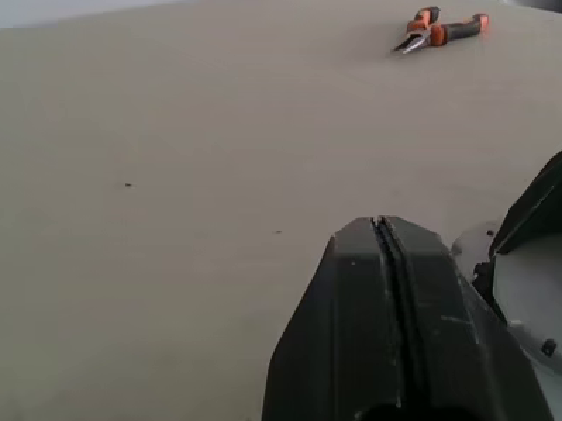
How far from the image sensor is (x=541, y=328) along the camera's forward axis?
0.505ft

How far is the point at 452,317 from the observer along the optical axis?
0.214ft

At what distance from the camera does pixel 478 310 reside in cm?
6.8

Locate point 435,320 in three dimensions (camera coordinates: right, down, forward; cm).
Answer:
(1.8, 1.3, 6.5)

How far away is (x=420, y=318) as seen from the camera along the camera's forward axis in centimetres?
6.5

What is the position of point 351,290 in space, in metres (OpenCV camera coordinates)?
(0.009, 0.010, 0.069)

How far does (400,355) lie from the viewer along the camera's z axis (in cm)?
6.1

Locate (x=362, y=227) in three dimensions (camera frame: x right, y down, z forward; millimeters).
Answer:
(13, 3, 91)

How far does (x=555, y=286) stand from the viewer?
167 millimetres

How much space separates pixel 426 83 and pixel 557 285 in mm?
290

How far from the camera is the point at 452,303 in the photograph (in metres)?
0.067

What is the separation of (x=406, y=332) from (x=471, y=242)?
14.4cm

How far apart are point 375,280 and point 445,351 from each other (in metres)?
0.014

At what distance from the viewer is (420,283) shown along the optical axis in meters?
0.070

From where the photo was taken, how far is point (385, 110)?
1.262 feet

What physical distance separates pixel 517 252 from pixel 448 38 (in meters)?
0.388
